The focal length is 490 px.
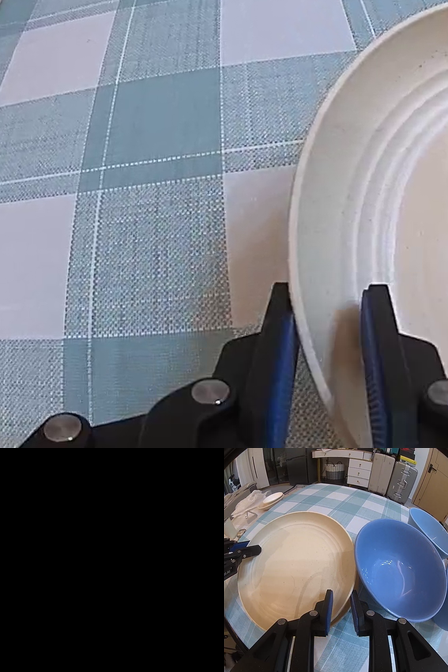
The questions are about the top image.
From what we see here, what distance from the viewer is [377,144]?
0.159 metres

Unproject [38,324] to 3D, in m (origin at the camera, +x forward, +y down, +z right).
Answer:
(0.247, 0.055, -0.102)

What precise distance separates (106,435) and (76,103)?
11.31 inches

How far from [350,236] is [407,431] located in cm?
8.9

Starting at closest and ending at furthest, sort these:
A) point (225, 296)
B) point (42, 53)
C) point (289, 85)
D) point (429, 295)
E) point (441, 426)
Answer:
point (441, 426) → point (429, 295) → point (225, 296) → point (289, 85) → point (42, 53)

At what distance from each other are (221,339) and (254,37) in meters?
0.214

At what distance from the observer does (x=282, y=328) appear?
10.2 centimetres

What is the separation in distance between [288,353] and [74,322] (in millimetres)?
177

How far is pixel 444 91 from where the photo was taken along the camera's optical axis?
169 mm

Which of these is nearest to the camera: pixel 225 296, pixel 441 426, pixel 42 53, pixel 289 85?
pixel 441 426

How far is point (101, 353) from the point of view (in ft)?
0.764

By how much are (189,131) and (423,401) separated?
242 millimetres

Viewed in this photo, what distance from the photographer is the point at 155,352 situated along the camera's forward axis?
22.8 cm

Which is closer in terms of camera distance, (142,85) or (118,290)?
(118,290)

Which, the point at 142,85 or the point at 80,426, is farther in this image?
the point at 142,85

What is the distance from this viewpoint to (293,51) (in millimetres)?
314

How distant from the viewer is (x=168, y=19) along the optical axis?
0.355 m

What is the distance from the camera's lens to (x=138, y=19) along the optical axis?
364 millimetres

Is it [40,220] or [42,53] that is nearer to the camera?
[40,220]

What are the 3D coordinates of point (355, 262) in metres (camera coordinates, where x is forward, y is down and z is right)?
(0.151, 0.013, 0.042)

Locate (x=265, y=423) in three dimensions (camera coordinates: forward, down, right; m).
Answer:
(0.076, 0.033, 0.006)

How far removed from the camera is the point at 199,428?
0.075 m
